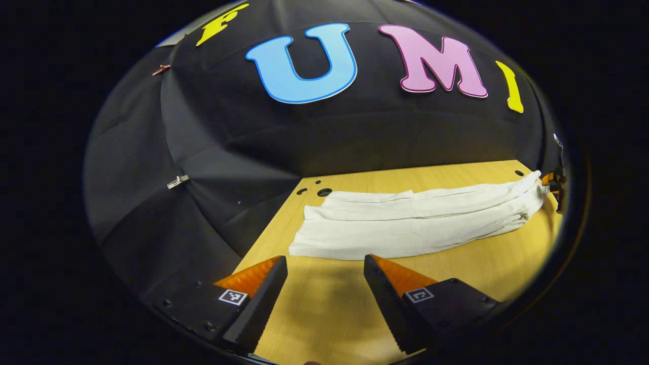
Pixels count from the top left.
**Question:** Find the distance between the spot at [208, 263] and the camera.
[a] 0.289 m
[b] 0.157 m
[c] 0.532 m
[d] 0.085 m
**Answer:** c

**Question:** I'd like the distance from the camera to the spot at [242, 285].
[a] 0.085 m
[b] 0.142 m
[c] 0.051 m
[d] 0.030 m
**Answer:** a

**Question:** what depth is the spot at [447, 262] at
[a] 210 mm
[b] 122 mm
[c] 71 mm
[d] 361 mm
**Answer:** a

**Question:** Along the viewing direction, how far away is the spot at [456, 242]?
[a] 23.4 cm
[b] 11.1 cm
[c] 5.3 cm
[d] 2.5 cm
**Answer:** a

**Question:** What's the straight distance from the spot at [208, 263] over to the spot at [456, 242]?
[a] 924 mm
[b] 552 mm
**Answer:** a

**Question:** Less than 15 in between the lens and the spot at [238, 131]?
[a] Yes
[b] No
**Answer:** b

